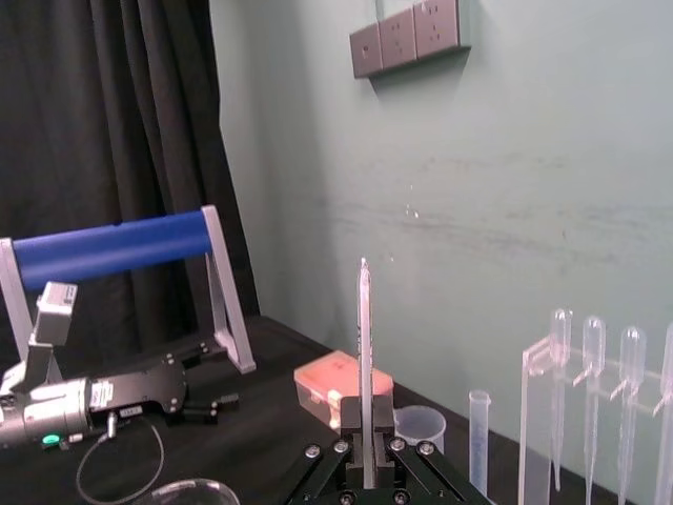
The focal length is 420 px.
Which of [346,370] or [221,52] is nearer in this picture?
[346,370]

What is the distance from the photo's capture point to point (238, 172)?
1514mm

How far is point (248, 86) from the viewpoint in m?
1.305

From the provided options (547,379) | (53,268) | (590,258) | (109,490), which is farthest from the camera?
(590,258)

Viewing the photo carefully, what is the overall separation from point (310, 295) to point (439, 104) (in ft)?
2.429

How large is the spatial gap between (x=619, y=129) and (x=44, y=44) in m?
1.300

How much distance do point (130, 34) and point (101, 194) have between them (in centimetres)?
41.9

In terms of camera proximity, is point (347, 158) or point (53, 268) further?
point (347, 158)

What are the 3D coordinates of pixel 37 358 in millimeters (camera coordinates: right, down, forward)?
(-274, 90, 370)

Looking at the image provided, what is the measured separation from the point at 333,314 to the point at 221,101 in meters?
0.871

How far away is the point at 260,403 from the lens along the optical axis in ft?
2.002

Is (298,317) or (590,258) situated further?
(298,317)

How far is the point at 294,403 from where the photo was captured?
604 mm

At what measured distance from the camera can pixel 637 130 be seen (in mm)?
533

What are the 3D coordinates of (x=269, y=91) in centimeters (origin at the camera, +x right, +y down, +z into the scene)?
(-20.8, -49.4, 121.1)

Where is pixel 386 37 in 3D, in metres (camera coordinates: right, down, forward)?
(0.086, -0.416, 0.772)

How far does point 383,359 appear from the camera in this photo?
1.101 meters

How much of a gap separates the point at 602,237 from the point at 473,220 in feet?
0.720

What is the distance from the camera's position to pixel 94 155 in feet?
3.609

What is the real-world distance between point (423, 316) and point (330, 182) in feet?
1.383

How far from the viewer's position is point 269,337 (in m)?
0.834

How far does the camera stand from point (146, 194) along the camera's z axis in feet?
3.604

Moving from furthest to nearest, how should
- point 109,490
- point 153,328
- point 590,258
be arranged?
point 153,328, point 590,258, point 109,490
